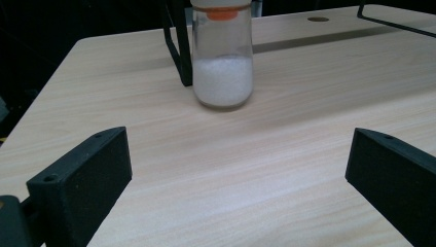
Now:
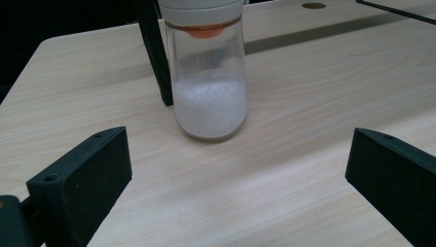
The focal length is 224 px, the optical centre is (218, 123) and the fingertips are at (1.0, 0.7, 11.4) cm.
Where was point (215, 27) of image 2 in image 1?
[230, 9]
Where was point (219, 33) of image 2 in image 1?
[233, 17]
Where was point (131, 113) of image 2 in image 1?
[155, 90]
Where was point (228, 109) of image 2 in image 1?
[237, 80]
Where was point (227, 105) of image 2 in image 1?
[237, 76]
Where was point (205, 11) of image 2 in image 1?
out of view
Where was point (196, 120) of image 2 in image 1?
[211, 88]
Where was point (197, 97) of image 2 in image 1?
[213, 68]
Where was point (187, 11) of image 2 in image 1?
out of view
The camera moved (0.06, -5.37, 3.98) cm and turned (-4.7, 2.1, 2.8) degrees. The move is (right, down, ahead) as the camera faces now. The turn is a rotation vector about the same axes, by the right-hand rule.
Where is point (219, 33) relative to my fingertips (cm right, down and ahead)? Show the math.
Match in image 1: (233, 17)
Lens distortion: small
Without the rotation = (233, 17) rotated by (4.7, -2.1, -2.8) degrees = (219, -7)
Shift in y = -7 - 33 = -40 px
Pixels from centre = -7 - 123 = -130 px
Depth = (focal length * move down - pixels from centre * move ahead) / shift = (224 * (-5.37) - (-130) * 3.98) / (-40) = (-1202.88 - (-517.4)) / (-40) = -685.48 / (-40) = 17.1 cm
Right of the camera = (x - centre x) * depth / focal length = (219 - 218) * 17.1 / 224 = 0.1 cm
Down from the camera = (y - centre y) * depth / focal length = (33 - 123) * 17.1 / 224 = -6.9 cm
Offset = (right, down, depth) - fingertips = (0.1, -6.9, 17.1) - (1.0, 0.7, 11.4) = (-0.9, -7.6, 5.7) cm
Would closing now pinch that exact spot? no
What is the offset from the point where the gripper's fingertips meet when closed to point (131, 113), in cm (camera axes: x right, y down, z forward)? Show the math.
Match in image 1: (155, 90)
Lens distortion: small
Without the rotation = (155, 90) rotated by (4.7, -2.1, -2.8) degrees = (143, 74)
Shift in y = 74 - 113 = -39 px
Pixels from centre = 74 - 123 = -49 px
Depth = (focal length * move down - pixels from centre * move ahead) / shift = (224 * (-5.37) - (-49) * 3.98) / (-39) = (-1202.88 - (-195.02)) / (-39) = -1007.86 / (-39) = 25.8 cm
Right of the camera = (x - centre x) * depth / focal length = (131 - 218) * 25.8 / 224 = -10.0 cm
Down from the camera = (y - centre y) * depth / focal length = (113 - 123) * 25.8 / 224 = -1.2 cm
Offset = (right, down, depth) - fingertips = (-10.0, -1.2, 25.8) - (1.0, 0.7, 11.4) = (-11.0, -1.9, 14.4) cm
Would closing now pinch that exact spot? no
